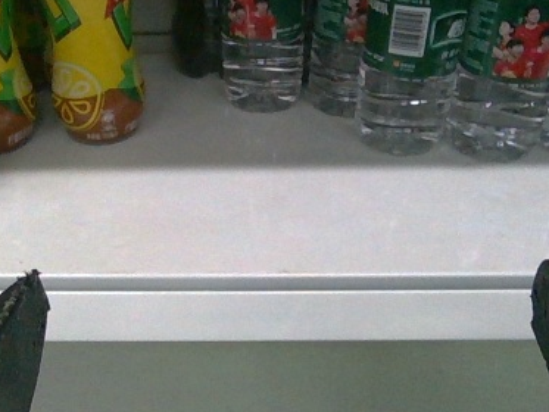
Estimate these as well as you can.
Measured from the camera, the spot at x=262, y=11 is 16.7 inches away.
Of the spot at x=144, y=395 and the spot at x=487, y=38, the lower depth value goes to the spot at x=487, y=38.
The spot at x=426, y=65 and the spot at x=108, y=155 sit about 8.8 inches from each other.
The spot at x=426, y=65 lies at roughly 15.0 inches from the camera.
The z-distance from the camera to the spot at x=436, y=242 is 13.6 inches.
